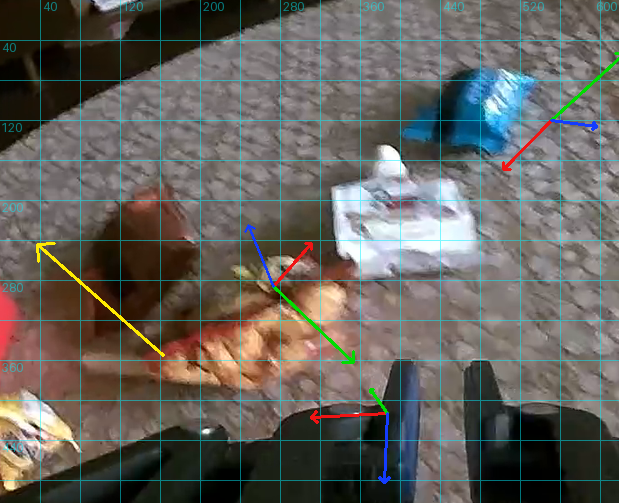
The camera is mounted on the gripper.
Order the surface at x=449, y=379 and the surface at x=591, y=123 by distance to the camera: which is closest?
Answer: Looks like the surface at x=449, y=379.
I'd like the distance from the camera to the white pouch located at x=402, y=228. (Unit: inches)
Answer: That's 13.6 inches.
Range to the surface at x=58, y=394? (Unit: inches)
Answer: I'd say 15.4 inches.
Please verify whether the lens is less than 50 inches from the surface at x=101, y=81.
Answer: no
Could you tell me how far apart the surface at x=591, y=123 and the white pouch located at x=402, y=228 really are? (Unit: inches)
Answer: ~6.7 inches
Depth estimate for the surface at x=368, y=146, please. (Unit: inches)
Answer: The depth is 18.3 inches.
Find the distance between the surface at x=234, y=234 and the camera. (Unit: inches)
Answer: The surface at x=234, y=234 sits about 17.4 inches away.
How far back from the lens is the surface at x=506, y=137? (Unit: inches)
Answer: The camera is 15.9 inches from the surface at x=506, y=137.
